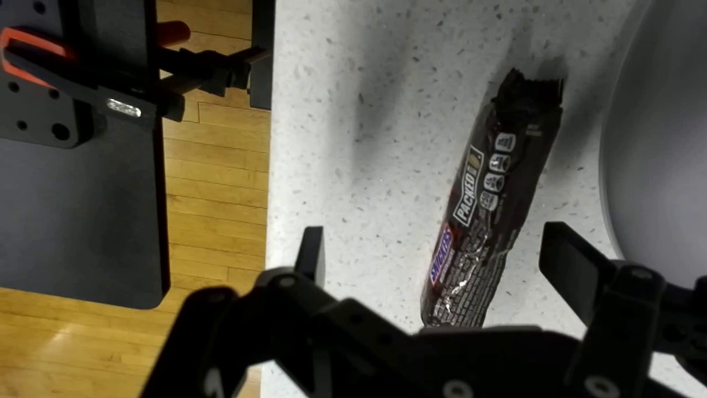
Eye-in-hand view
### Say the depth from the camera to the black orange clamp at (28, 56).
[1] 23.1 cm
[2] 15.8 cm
1

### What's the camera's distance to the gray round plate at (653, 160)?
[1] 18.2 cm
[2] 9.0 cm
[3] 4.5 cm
1

